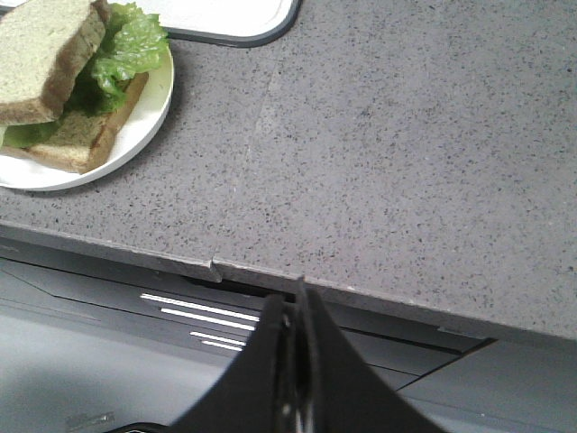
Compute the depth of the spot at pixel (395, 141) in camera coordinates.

About 34.0 cm.

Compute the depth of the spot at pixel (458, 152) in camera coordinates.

About 33.2 cm.

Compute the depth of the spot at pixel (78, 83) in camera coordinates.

About 33.5 cm.

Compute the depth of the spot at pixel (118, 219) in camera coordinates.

About 32.3 cm.

